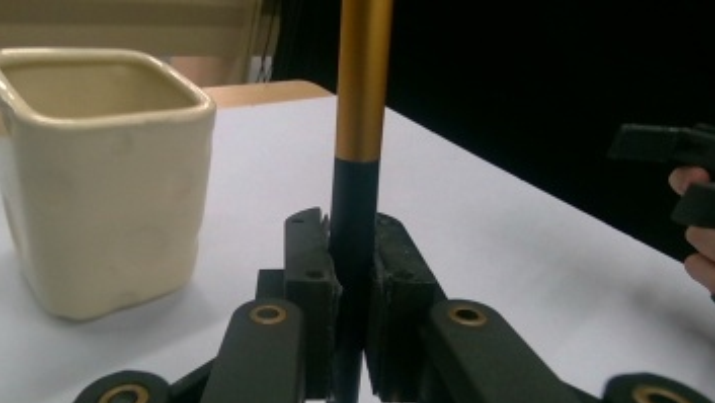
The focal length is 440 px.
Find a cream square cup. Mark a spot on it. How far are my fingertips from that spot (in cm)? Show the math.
Where the fingertips would meet: at (333, 272), depth ≈ 11.4 cm
Cream square cup: at (104, 120), depth ≈ 16.0 cm
Ahead = object depth - fingertip depth = 16.0 - 11.4 = 4.6 cm
Right of the fingertips ≈ -8.0 cm
Down from the fingertips ≈ -5.2 cm
Straight-line distance = sqrt(ahead^2 + right^2 + down^2) = sqrt(4.6^2 + (-8.0)^2 + (-5.2)^2) = 10.6 cm
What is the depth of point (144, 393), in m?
0.060
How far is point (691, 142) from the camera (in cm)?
30.0
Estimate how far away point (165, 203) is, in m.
0.198
